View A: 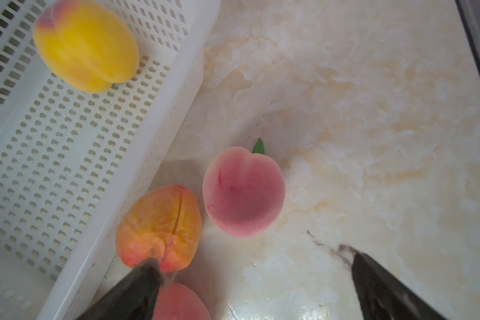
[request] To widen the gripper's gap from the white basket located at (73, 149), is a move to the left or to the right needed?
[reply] right
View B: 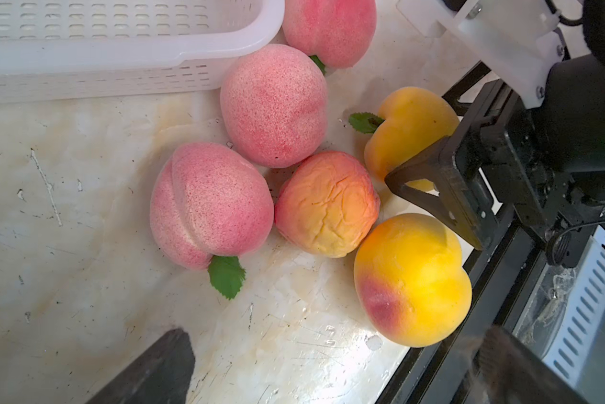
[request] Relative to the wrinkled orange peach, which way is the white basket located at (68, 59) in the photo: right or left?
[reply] left
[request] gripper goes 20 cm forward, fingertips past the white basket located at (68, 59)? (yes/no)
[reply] yes
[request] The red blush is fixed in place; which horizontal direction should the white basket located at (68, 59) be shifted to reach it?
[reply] right
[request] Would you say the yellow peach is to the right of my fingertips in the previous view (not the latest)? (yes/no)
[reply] no
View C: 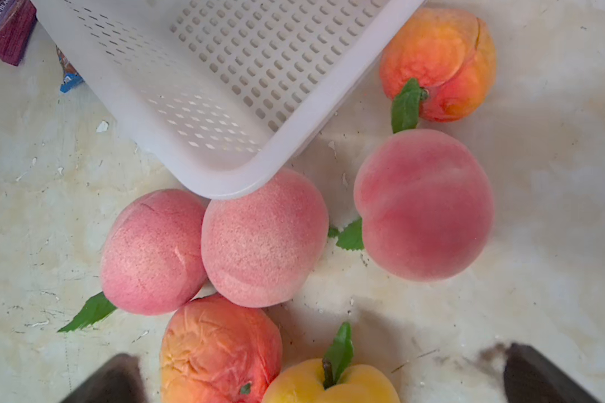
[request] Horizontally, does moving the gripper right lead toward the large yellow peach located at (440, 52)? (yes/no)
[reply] yes
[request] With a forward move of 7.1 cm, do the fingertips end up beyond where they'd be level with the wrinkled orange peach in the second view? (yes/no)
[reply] no
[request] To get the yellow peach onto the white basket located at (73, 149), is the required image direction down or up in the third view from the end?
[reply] down
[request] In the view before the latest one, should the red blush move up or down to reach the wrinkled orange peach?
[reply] up
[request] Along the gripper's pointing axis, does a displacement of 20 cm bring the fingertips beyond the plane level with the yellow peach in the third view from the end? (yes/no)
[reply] yes
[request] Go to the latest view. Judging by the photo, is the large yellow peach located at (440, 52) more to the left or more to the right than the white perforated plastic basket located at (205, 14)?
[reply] right
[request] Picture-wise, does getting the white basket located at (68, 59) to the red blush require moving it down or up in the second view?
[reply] down
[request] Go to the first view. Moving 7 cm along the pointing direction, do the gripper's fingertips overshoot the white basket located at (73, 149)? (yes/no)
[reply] no
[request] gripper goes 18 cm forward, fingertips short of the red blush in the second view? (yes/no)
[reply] no
